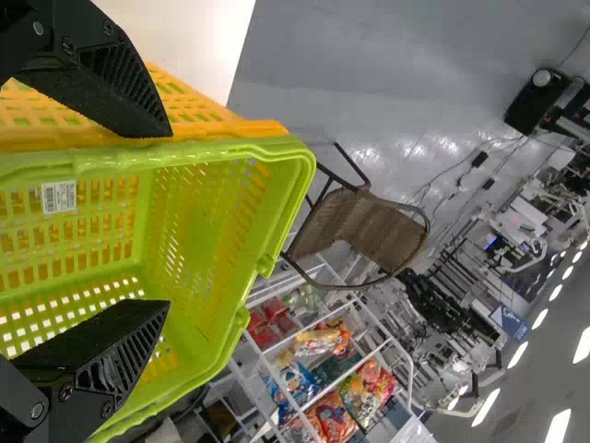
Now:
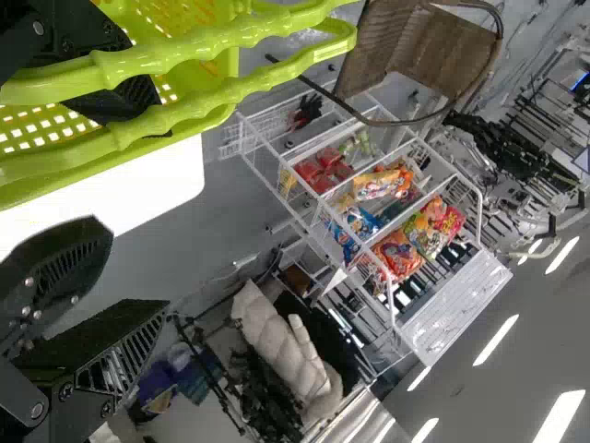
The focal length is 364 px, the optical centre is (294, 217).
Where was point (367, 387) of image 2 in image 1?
out of view
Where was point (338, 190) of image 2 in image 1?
[280, 346]
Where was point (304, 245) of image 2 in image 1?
[234, 380]
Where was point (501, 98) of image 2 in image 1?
[429, 251]
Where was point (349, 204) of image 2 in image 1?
[289, 360]
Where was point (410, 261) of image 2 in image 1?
[344, 427]
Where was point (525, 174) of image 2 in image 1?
[450, 328]
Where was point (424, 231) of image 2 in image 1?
[359, 393]
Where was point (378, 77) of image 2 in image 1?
[327, 243]
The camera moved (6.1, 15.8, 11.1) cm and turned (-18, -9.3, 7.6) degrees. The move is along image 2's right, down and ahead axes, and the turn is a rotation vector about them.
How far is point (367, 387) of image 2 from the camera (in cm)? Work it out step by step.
In image 1: out of view, so can't triangulate
Depth ≈ 349.4 cm
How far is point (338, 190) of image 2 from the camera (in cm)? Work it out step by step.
In image 1: (280, 346)
Lens distortion: small
Corrected for the turn = (280, 346) rotated by (18, 9.3, -7.6) degrees = (348, 224)
Disparity in y = 224 - 190 = 34 px
Pixels from centre = 224 - 217 = 7 px
Depth = (focal length * move down - pixels from centre * move ahead) / disparity = (364 * 15.8 - 7 * 11.1) / 34 = (5751.2 - 77.7) / 34 = 5673.5 / 34 = 166.9 cm
